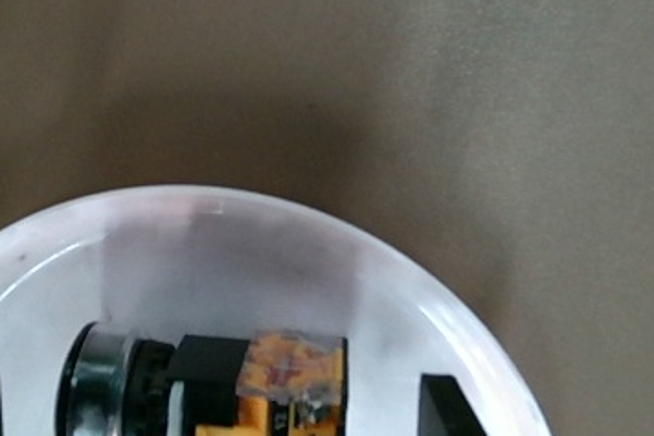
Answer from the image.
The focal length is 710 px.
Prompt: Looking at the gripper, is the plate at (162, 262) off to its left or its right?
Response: Left.

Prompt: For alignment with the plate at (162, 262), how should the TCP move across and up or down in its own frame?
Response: Left 1.4 centimeters and up 2.6 centimeters.

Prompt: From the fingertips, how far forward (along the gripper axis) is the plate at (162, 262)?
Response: About 1.7 centimeters.

